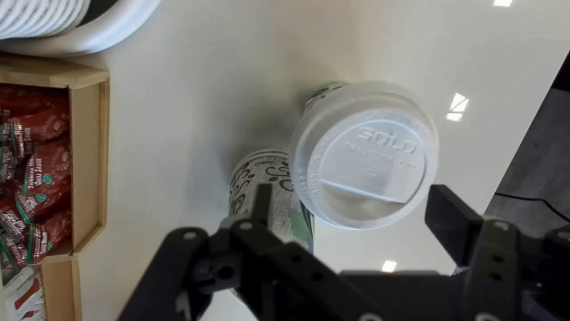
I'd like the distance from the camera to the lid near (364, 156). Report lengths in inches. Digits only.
7
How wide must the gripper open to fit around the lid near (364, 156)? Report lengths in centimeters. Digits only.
8
